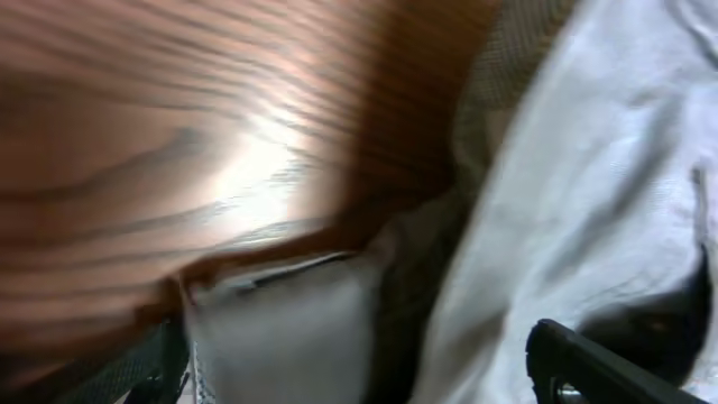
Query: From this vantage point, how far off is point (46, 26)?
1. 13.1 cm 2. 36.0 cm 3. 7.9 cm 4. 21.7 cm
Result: 3.
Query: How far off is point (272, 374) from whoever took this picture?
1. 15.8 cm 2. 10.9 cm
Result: 2.
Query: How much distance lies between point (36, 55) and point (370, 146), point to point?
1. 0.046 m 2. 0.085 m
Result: 2.
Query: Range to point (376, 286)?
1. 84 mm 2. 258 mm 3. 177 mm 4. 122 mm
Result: 4.
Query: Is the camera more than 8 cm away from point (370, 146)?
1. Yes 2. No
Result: 1.
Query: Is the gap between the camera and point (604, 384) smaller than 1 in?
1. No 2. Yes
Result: 1.
